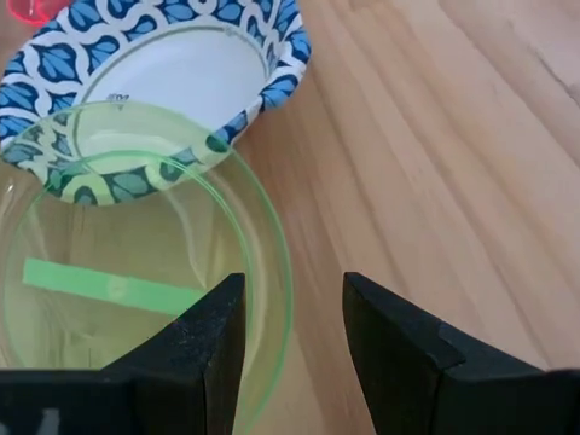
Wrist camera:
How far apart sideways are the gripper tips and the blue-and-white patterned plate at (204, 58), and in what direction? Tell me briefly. That's 0.049 m to the left.
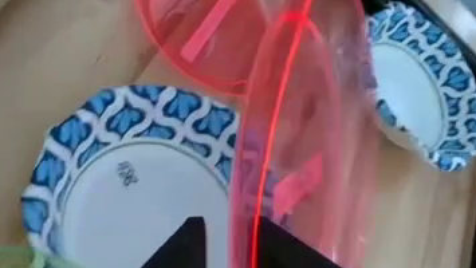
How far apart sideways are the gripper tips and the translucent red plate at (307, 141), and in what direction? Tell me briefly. That's 0.023 m to the right.
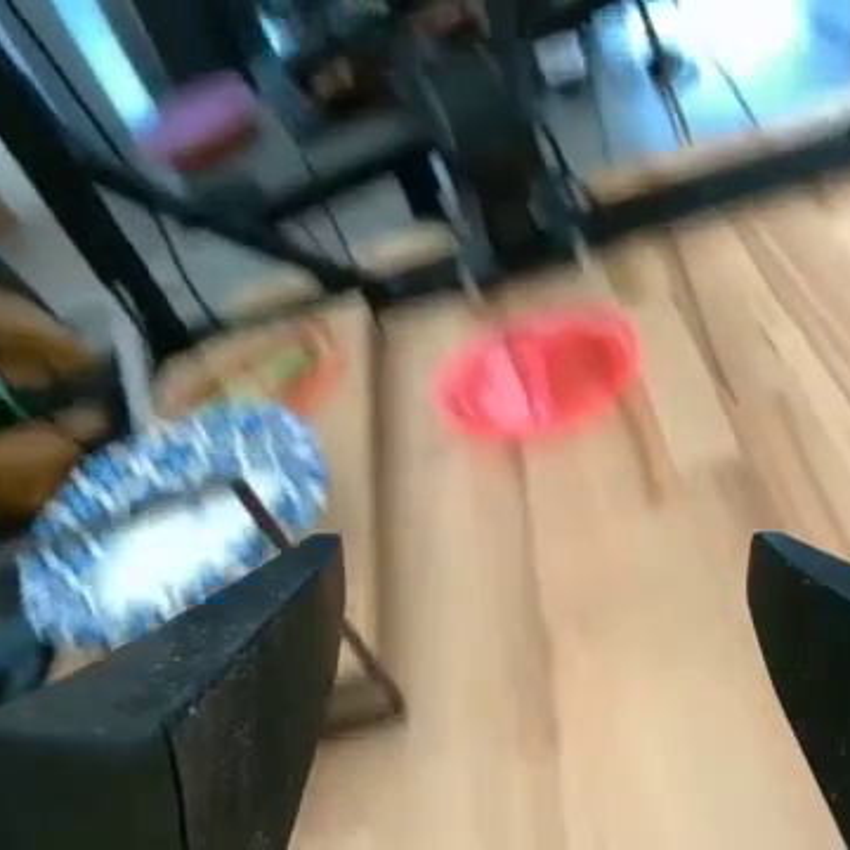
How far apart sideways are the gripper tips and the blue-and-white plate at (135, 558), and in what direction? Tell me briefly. That's 0.214 m to the left.
